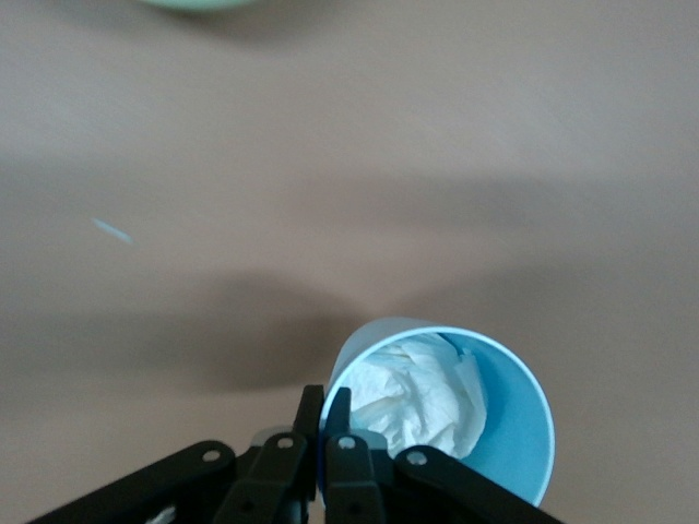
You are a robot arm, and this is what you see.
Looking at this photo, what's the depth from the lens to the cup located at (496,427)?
18.0 cm
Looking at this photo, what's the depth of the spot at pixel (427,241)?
25.8 cm
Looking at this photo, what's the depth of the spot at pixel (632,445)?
32.7 cm
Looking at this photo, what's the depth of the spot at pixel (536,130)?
25.0 cm
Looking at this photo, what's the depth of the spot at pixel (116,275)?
23.4 cm
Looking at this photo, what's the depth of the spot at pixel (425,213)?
25.3 cm
